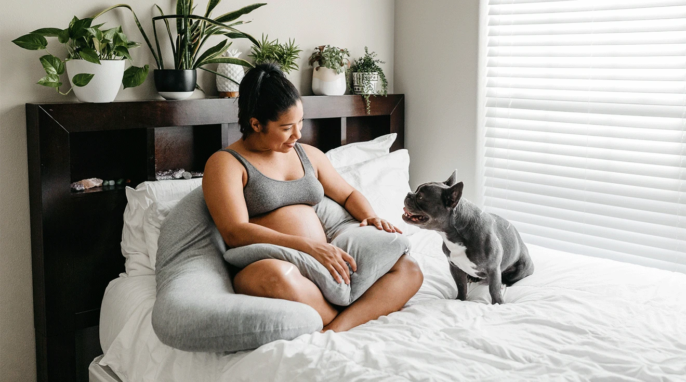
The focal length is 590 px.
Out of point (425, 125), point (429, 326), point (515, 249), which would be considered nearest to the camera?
point (429, 326)

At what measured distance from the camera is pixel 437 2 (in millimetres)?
3115

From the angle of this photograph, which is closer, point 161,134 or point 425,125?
point 161,134

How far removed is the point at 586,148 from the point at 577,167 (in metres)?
0.10

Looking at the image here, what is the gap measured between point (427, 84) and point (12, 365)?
233cm

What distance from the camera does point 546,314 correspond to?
66.7 inches

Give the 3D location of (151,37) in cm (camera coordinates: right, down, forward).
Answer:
(-78, -62, 241)

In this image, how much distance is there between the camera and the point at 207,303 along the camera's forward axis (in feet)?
5.21

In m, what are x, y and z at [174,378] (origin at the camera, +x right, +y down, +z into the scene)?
(-0.47, 0.52, 1.64)

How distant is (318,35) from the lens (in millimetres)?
2988

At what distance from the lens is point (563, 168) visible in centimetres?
274

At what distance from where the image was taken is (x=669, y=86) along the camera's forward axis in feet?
7.81

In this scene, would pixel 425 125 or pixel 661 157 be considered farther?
pixel 425 125

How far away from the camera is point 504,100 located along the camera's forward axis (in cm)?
295

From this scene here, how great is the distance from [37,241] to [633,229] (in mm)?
2392

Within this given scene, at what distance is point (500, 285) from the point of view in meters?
1.90

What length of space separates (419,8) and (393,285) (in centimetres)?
187

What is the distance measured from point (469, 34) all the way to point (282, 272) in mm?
1860

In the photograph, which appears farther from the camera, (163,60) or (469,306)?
(163,60)

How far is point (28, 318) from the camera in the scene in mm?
2238

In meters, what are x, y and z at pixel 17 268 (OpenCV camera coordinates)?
(-1.20, 0.29, 2.18)

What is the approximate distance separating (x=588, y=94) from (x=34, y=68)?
2.26m

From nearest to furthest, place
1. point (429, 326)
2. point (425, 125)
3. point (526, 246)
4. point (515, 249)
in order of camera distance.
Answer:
point (429, 326) < point (515, 249) < point (526, 246) < point (425, 125)
